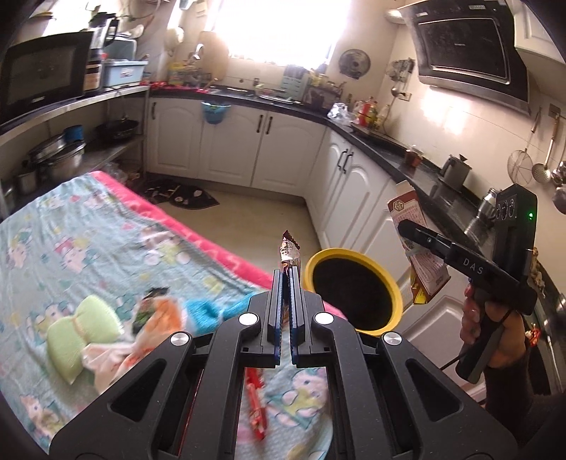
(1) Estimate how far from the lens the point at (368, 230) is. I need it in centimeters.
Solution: 81 cm
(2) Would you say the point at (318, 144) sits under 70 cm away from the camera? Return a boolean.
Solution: False
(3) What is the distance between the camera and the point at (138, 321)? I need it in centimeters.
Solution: 23 cm
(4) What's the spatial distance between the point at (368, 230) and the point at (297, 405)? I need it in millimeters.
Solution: 713 mm
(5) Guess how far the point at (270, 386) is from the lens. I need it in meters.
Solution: 0.23 m
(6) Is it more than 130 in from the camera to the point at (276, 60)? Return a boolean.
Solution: False
